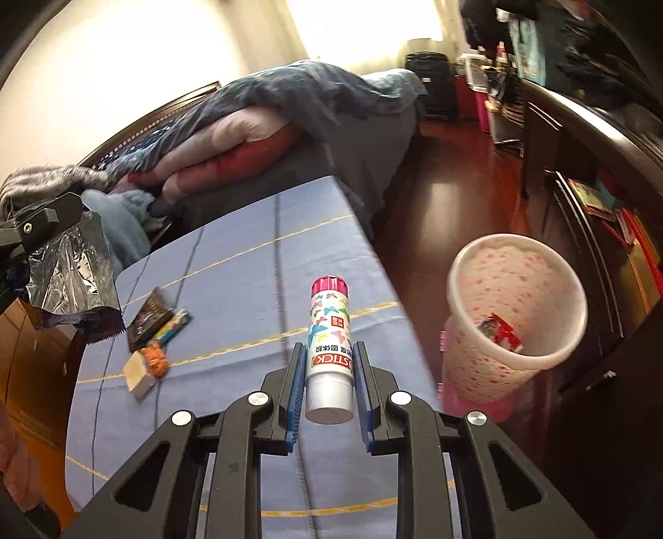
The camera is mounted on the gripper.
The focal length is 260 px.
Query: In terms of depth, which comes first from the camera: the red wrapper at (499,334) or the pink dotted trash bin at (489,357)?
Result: The pink dotted trash bin
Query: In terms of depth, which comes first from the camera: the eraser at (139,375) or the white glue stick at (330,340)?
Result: The white glue stick
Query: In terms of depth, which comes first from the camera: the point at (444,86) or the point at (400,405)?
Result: The point at (400,405)
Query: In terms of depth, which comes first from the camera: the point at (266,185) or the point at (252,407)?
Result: The point at (252,407)
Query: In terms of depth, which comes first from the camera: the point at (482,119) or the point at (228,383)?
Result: The point at (228,383)
